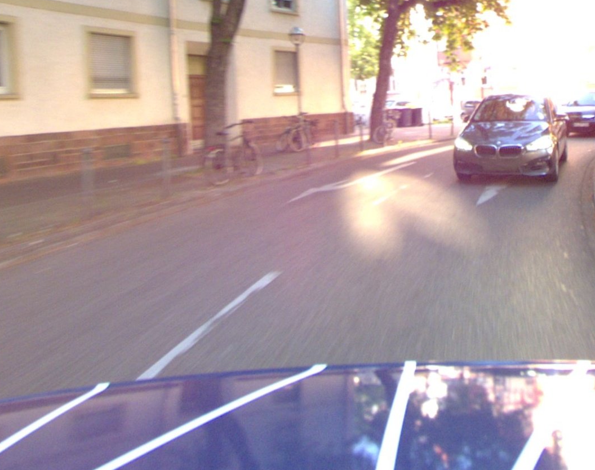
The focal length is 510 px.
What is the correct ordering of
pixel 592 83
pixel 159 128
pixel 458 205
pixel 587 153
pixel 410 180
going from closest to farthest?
pixel 458 205 < pixel 410 180 < pixel 587 153 < pixel 159 128 < pixel 592 83

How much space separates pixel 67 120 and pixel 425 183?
340 inches

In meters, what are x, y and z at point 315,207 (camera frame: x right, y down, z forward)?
(0.35, -0.43, 8.49)

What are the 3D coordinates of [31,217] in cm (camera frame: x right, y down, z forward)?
(-394, -38, 918)

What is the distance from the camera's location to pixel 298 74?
19.1 metres

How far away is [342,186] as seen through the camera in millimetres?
10151

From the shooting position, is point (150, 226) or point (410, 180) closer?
point (150, 226)

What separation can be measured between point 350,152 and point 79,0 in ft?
26.5

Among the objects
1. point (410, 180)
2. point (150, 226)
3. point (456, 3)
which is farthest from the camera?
point (456, 3)

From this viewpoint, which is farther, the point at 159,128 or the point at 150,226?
the point at 159,128

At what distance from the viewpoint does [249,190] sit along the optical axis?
1024 cm

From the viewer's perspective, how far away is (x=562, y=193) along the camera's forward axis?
785cm

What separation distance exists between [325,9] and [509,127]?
13.0 m

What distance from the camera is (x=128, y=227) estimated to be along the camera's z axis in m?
8.08

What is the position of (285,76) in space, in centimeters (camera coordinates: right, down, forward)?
(-44, -576, 1879)

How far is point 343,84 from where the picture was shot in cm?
2057

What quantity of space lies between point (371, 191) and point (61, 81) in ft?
26.6

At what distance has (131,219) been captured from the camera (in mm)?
8669

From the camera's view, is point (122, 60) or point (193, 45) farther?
point (193, 45)

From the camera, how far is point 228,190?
1035cm

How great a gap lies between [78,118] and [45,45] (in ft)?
5.88

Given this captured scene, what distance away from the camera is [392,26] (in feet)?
52.4

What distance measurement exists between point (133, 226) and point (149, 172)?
5.90 meters
